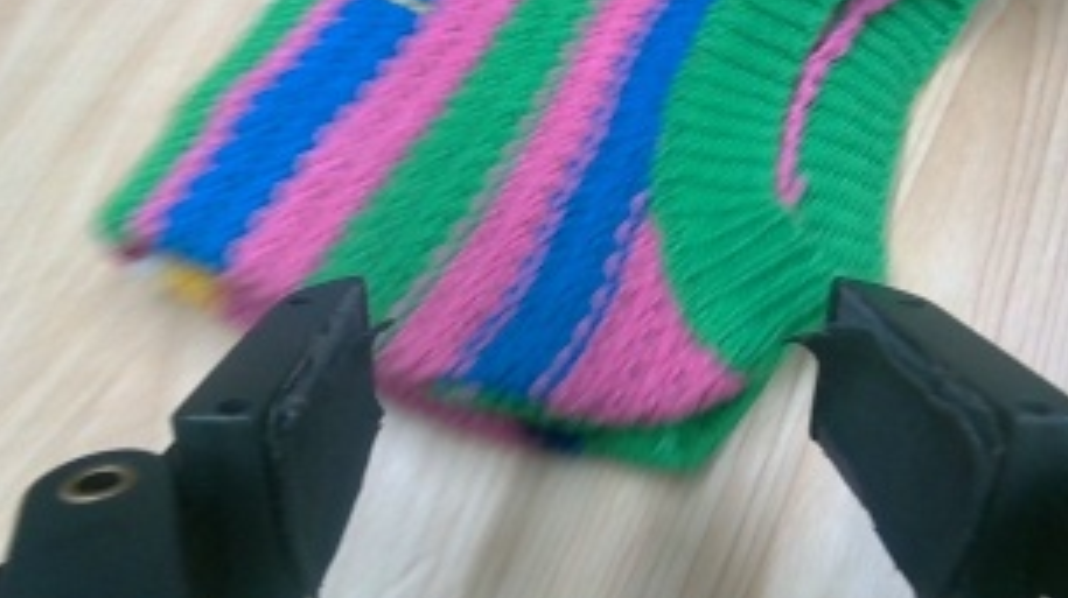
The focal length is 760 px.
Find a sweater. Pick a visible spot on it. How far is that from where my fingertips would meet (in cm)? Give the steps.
Where the fingertips would meet: at (576, 310), depth ≈ 10.8 cm
Sweater: at (555, 187), depth ≈ 15.2 cm
Ahead = object depth − fingertip depth = 15.2 − 10.8 = 4.4 cm
Right of the fingertips ≈ -0.2 cm
Down from the fingertips ≈ -2.7 cm
Distance = √(ahead² + right² + down²) = √(4.4² + (-0.2)² + (-2.7)²) = 5.2 cm
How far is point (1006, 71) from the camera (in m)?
0.171
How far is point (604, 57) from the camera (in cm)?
16.3
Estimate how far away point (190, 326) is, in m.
0.161
